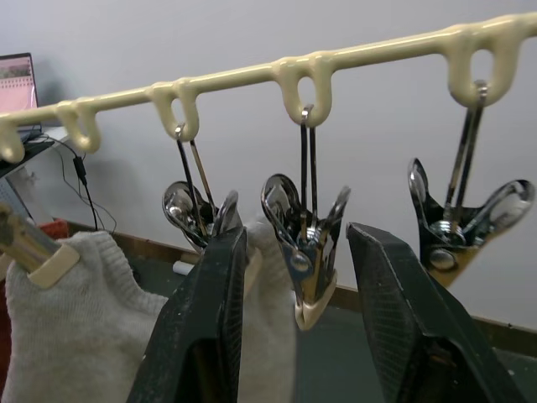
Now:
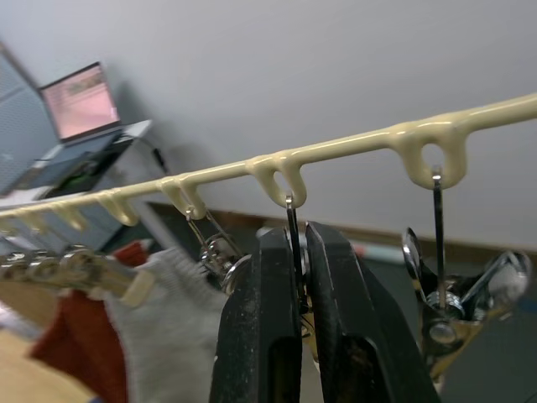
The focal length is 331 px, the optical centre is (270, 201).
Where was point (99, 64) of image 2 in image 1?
[29, 55]
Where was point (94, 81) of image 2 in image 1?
[19, 71]
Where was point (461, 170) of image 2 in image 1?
moved
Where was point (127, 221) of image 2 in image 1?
moved
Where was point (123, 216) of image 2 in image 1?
moved
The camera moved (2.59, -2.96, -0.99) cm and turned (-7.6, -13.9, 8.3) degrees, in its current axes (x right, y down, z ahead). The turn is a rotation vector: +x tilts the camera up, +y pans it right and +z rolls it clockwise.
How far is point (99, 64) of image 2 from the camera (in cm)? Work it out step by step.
Match in image 1: (29, 55)
Lens distortion: too large to triangulate
Depth by eye ≈ 110.3 cm
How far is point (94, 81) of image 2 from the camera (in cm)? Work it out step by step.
Match in image 1: (19, 71)
Lens distortion: too large to triangulate
Depth by eye ≈ 113.9 cm
